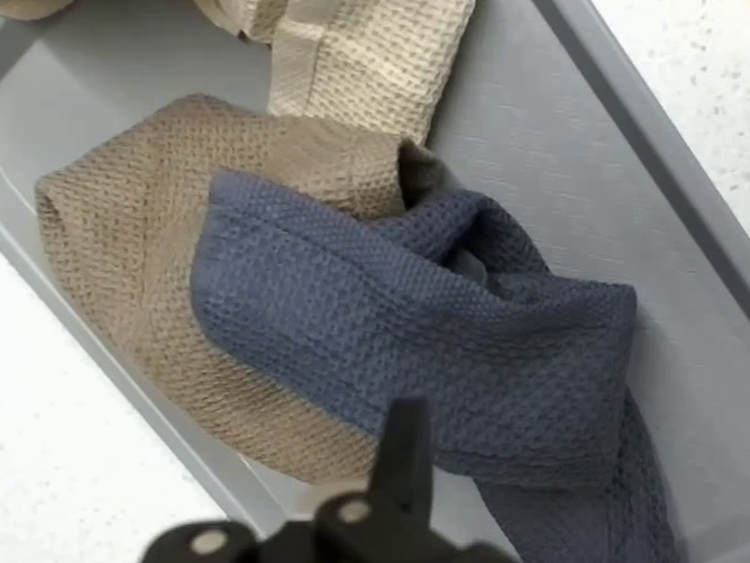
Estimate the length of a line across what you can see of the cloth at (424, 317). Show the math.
Real size ≈ 23.7 cm
Endpoints: (220, 172), (662, 486)
Size in pixels = sqrt((662 - 220)^2 + (486 - 172)^2) = 542 px
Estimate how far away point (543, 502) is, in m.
0.375
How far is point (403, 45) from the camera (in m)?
0.318
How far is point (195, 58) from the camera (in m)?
0.372
